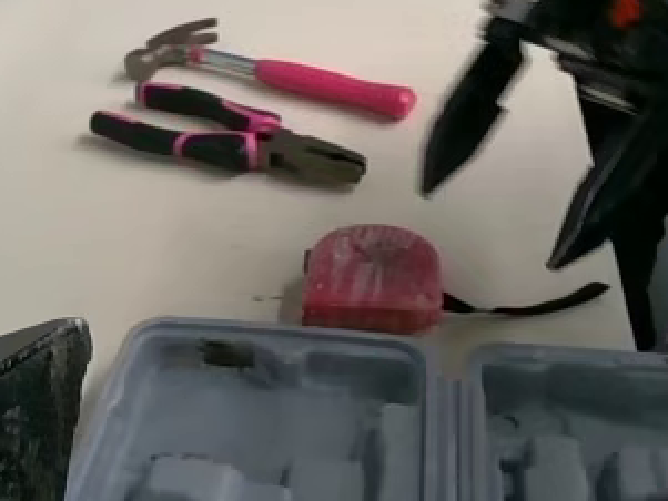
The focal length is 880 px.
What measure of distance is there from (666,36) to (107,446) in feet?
0.72

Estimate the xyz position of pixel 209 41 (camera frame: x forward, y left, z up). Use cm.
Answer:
(54.5, 7.7, 13.1)

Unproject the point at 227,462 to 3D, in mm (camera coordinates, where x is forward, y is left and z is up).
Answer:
(273, 33, -66)

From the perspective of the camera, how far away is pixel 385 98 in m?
0.47

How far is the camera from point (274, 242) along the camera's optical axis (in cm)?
38.4

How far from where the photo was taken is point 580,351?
0.998ft

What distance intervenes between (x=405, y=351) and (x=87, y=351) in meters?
0.21

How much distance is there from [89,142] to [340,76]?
14.1 centimetres

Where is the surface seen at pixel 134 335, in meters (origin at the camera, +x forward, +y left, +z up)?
(0.309, 0.071, -0.030)

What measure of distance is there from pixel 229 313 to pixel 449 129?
0.11 m

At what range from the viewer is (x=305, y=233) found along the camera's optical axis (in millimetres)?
391

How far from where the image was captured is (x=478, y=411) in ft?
0.94

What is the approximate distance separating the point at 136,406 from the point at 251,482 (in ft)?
0.17

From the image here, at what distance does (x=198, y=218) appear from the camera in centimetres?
39.7

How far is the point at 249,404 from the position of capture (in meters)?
0.29

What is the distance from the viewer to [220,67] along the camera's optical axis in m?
0.52

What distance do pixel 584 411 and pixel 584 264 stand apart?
96 mm

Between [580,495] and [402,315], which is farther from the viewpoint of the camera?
[402,315]

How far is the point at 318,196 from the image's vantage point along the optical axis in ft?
1.36
